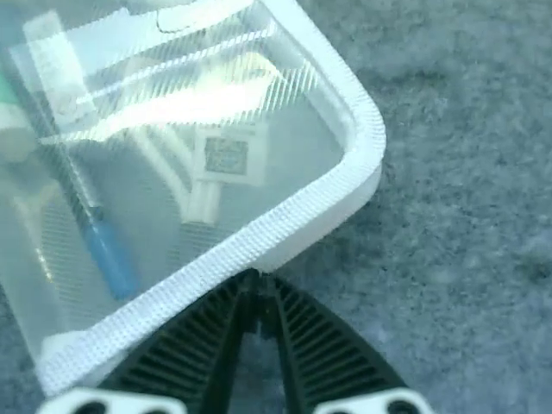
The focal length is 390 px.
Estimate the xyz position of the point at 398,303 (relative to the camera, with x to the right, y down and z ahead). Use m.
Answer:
(0.041, 0.034, 0.140)

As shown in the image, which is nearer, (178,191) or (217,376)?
(217,376)

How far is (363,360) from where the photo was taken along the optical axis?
90 mm

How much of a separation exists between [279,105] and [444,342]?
4.12 inches

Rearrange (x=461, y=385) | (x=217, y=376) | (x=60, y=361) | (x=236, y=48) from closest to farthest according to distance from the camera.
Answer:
(x=217, y=376), (x=60, y=361), (x=461, y=385), (x=236, y=48)

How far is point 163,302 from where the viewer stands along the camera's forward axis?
12.0 centimetres

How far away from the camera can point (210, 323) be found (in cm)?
10.5

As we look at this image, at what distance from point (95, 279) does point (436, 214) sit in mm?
127

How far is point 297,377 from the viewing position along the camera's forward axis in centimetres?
8.6

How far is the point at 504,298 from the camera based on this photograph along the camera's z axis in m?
0.139

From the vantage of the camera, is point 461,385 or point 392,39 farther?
point 392,39

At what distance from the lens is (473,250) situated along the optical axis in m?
0.143

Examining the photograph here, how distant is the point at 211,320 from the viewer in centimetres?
10.7

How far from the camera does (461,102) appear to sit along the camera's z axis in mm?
154

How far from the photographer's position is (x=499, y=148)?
14.9cm

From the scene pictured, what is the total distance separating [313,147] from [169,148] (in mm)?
55

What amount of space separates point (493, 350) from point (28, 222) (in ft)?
0.570

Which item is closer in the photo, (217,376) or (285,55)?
(217,376)

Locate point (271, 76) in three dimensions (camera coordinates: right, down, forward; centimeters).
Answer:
(-0.6, -5.1, 15.1)

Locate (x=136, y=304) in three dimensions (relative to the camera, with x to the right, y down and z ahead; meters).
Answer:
(-0.046, 0.030, 0.120)

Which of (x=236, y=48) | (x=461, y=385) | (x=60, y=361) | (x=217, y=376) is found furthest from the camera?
(x=236, y=48)

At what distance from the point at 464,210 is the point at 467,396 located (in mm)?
65

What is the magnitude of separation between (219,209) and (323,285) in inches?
1.88
